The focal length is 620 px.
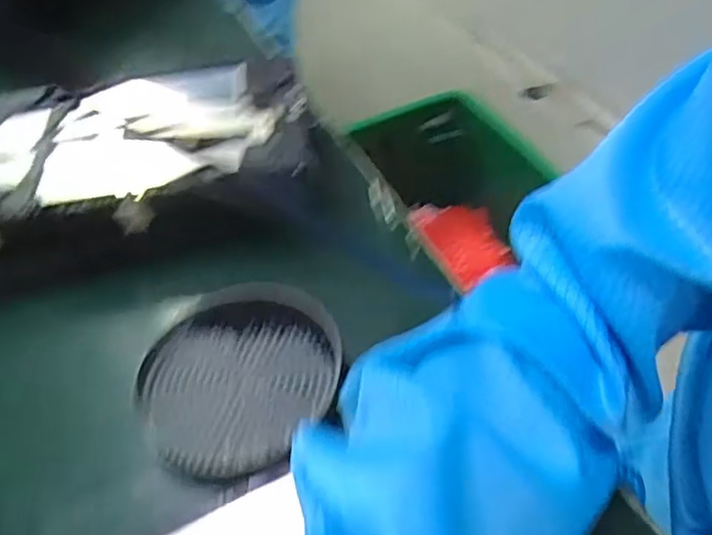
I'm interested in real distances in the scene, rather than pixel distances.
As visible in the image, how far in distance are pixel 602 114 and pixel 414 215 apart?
749 mm

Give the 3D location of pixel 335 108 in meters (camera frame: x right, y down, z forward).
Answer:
(-0.047, -0.378, 1.483)

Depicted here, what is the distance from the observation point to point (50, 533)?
1.072ft

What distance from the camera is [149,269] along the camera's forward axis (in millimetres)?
437

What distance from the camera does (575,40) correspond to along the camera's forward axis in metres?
1.386

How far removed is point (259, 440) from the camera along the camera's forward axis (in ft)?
1.123

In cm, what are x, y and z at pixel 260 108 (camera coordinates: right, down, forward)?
(-7.0, -11.7, 46.3)

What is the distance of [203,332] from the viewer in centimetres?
39.0

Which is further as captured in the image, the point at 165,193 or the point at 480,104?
the point at 480,104

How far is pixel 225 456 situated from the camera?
33.7cm

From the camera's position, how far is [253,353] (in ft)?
1.246

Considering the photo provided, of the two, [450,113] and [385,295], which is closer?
[385,295]

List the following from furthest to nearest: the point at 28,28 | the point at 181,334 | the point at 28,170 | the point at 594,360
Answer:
the point at 28,28
the point at 28,170
the point at 181,334
the point at 594,360

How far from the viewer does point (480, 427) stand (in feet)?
0.721

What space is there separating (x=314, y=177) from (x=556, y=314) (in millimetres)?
211

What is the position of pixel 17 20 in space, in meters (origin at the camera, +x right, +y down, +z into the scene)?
(-0.374, -0.274, 0.714)

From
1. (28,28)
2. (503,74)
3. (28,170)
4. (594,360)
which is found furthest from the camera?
(503,74)

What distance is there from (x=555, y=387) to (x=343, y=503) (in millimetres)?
120

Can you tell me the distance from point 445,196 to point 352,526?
0.659 m

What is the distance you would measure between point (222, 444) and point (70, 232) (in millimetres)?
186

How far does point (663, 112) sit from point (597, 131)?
3.752 feet

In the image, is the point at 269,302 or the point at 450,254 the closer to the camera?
the point at 269,302

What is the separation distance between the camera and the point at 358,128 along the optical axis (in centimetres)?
71.4
